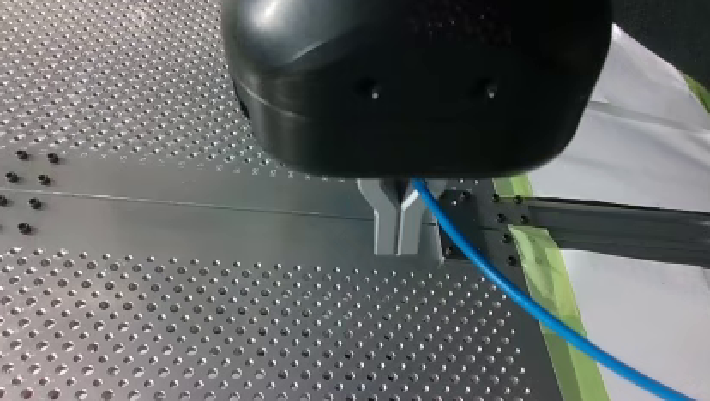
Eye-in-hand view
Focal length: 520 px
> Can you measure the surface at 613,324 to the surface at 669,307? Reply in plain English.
Looks like 8.4 cm.
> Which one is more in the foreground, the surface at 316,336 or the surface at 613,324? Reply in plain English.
Closer: the surface at 316,336
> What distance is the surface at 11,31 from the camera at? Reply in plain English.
Its depth is about 65.9 cm.
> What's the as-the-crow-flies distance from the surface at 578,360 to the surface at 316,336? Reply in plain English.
About 26.8 cm, straight-line.
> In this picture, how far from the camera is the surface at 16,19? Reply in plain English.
Around 67.4 cm.
